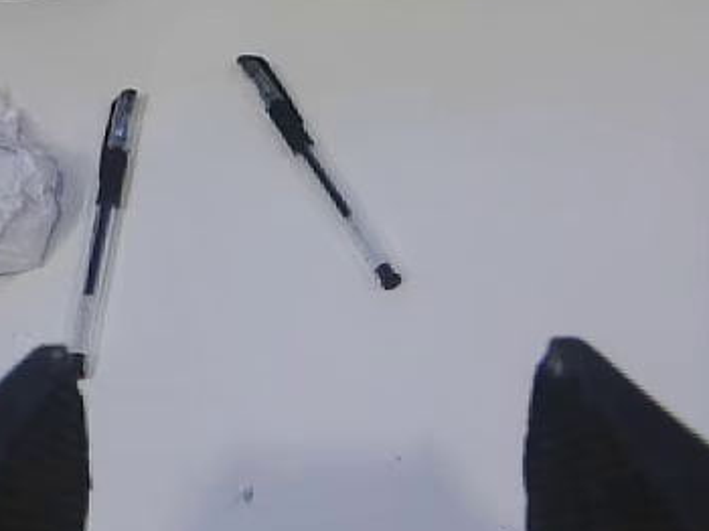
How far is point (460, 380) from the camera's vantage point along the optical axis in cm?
38.9

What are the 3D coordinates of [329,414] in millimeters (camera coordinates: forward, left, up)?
(389, 10, -57)

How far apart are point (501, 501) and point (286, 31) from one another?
25.7 centimetres

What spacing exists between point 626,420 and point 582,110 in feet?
1.20

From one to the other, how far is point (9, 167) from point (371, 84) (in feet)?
0.56

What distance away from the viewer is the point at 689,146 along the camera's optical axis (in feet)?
1.40

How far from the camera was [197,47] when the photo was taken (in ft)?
1.65

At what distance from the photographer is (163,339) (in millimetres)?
416

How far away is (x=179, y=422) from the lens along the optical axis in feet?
1.30

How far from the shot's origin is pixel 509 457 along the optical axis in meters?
0.37

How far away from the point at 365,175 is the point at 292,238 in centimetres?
4.5

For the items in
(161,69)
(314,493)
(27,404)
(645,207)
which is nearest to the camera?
(27,404)

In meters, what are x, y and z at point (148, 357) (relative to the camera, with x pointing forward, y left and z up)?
(0.413, 0.085, -0.038)

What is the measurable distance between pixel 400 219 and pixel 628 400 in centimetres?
32.8

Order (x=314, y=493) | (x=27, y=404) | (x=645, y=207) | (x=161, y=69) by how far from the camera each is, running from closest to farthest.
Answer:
(x=27, y=404)
(x=314, y=493)
(x=645, y=207)
(x=161, y=69)

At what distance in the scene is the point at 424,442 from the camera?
14.90 inches

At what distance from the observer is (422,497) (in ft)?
1.21

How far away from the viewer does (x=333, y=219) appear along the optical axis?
17.09 inches

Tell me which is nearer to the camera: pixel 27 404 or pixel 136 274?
pixel 27 404

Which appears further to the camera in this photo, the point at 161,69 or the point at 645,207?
the point at 161,69

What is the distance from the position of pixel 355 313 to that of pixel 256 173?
0.09 meters

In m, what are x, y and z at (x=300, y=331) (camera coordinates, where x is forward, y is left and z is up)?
(0.409, 0.022, -0.027)
